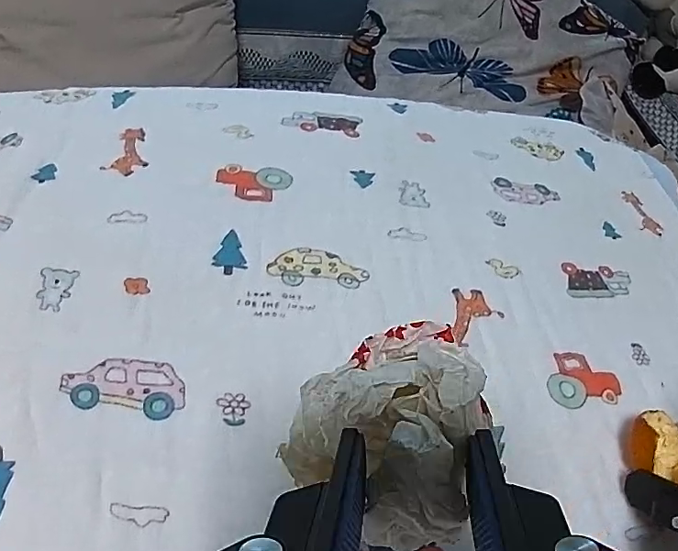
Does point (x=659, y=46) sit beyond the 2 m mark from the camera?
No.
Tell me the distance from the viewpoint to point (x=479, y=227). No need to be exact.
About 0.34 m.
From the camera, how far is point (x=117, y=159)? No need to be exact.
About 0.32 m.
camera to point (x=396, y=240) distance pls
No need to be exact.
About 0.31 m.
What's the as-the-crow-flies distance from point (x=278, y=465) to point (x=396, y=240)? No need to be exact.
About 0.15 m.
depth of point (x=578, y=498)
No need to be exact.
About 0.21 m.
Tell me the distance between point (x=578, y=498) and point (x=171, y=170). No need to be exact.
About 0.28 m.
